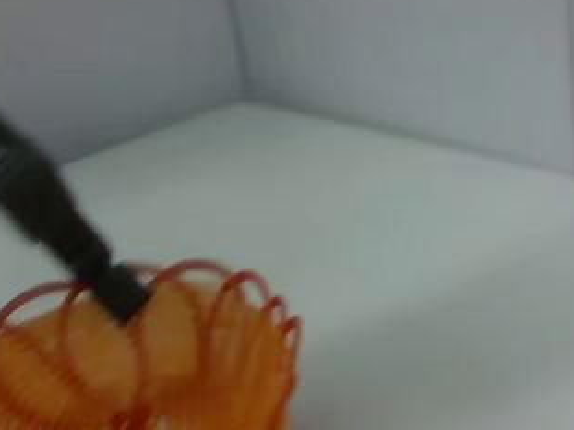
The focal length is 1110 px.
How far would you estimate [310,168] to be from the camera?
735 mm

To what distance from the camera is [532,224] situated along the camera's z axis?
582mm

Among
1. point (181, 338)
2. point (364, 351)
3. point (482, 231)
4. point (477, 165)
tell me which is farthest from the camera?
point (477, 165)

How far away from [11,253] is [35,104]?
0.17m

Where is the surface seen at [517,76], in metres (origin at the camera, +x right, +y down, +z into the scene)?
(0.128, -0.077, 0.638)

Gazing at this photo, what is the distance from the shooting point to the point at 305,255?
1.982ft

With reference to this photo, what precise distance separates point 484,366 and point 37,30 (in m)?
0.49

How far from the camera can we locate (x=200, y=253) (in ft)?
2.10

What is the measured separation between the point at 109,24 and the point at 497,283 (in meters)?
0.44

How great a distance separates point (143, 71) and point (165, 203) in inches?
7.18

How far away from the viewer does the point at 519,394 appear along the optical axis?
1.436 feet

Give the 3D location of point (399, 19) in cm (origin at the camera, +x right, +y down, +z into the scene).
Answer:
(7.0, -12.2, 71.4)

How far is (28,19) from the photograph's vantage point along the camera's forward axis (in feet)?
2.69

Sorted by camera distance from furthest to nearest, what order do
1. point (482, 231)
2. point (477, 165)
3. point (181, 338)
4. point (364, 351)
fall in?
point (477, 165) > point (482, 231) > point (364, 351) > point (181, 338)

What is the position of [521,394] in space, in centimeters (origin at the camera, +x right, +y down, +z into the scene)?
(9.1, 7.0, 43.7)

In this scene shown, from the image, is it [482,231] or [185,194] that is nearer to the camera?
[482,231]

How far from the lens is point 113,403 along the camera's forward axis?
420mm

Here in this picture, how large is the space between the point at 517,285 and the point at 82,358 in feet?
0.70

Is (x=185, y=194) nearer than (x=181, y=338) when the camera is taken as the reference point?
No

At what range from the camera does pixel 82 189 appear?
80.0 centimetres

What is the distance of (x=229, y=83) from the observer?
0.92m

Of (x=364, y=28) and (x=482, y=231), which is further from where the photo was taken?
(x=364, y=28)

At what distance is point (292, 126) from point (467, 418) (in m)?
0.43
